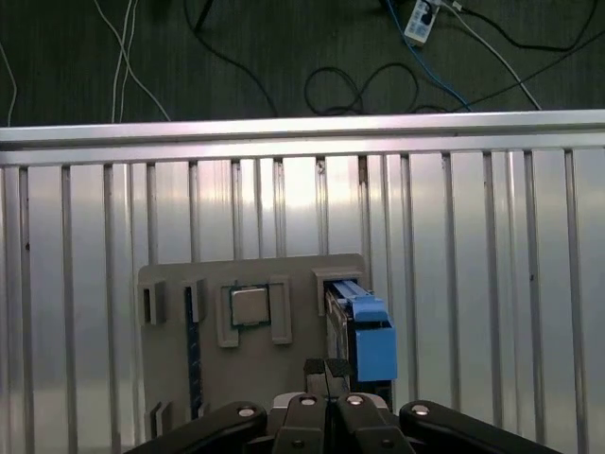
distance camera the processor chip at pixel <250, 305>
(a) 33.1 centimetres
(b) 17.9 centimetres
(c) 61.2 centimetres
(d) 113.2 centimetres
a

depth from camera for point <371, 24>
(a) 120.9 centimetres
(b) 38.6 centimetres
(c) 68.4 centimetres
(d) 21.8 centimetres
a

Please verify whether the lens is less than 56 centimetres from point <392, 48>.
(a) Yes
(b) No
b

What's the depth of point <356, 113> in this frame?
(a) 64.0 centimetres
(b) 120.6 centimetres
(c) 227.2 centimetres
b

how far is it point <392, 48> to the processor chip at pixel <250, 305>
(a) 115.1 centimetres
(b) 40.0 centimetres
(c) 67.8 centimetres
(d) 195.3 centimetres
a

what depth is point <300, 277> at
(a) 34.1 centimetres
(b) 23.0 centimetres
a

